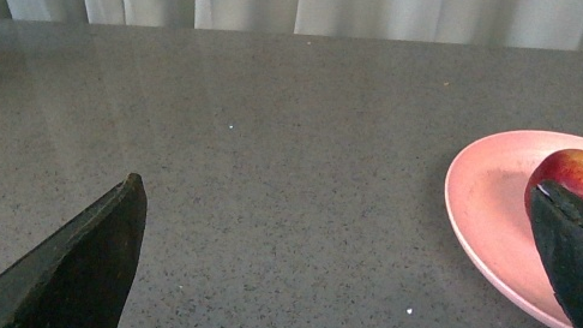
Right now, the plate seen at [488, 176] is 40.2 cm from the gripper tips.
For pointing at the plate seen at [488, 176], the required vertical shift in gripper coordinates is down.
